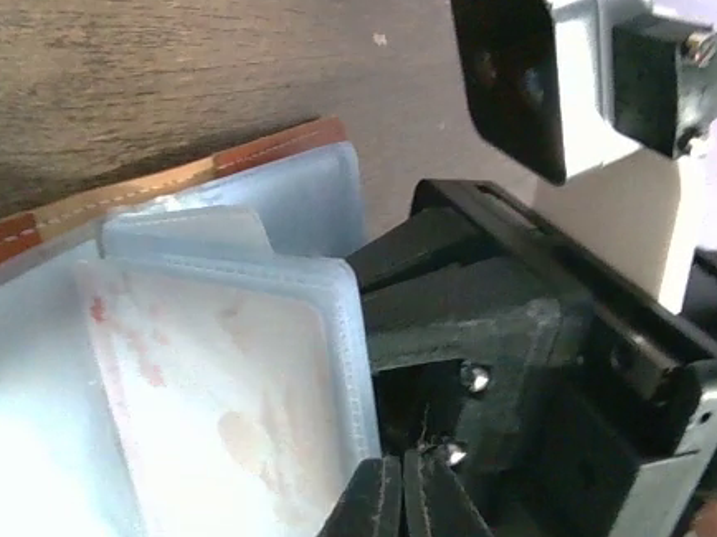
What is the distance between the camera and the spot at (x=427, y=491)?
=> ~3.1 in
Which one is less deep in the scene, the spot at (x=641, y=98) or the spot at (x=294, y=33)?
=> The spot at (x=641, y=98)
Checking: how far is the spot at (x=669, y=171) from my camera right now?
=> ~5.1 in
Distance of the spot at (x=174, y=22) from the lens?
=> ~5.4 in
